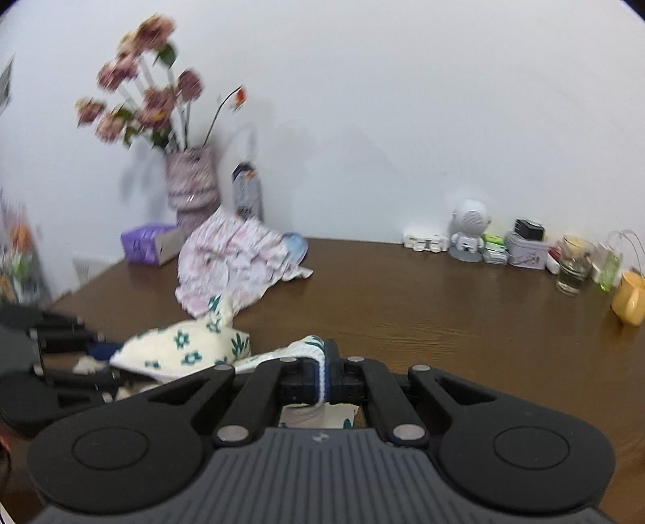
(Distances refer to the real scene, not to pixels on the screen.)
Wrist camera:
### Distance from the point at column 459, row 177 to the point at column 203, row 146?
~619mm.

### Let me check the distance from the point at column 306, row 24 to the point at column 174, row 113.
~390mm.

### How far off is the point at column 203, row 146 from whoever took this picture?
~658mm.

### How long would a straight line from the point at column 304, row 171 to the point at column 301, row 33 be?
~353mm.

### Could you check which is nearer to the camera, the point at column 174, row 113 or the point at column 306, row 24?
The point at column 306, row 24.

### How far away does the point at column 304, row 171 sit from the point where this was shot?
~702mm.

